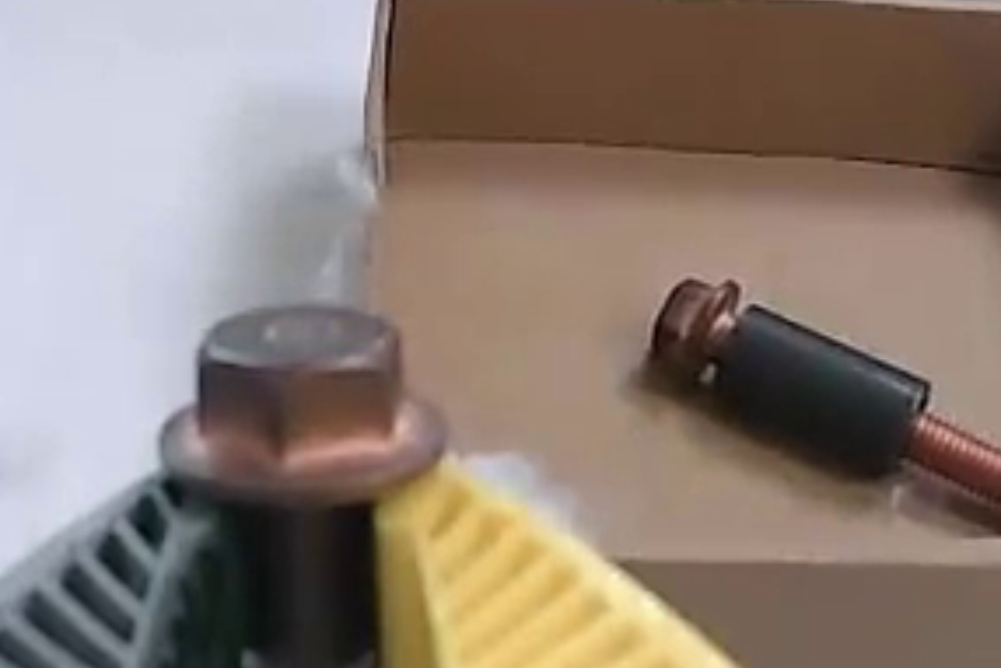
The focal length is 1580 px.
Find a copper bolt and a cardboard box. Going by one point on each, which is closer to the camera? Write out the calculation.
Copper bolt: at (806, 389), depth ≈ 27.3 cm
Cardboard box: at (946, 180), depth ≈ 33.4 cm
Depths: 27.3 < 33.4
Closer: copper bolt
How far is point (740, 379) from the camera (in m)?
0.279
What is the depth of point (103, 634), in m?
0.098
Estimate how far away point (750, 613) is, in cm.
21.7
